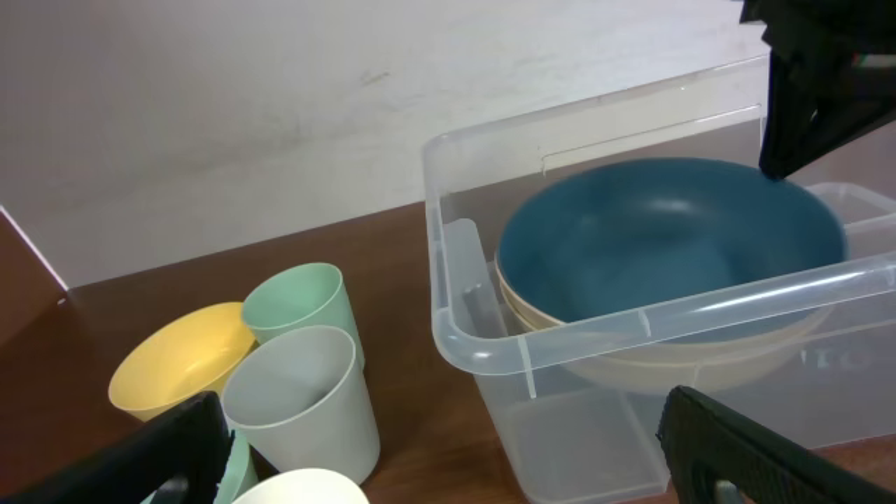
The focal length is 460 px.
Which word, left or right, makes 'the green cup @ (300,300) is not to the ___ of the gripper' false from the camera's view? Left
In the picture, is moving to the green cup from the centre a move towards or away from the left edge? Towards
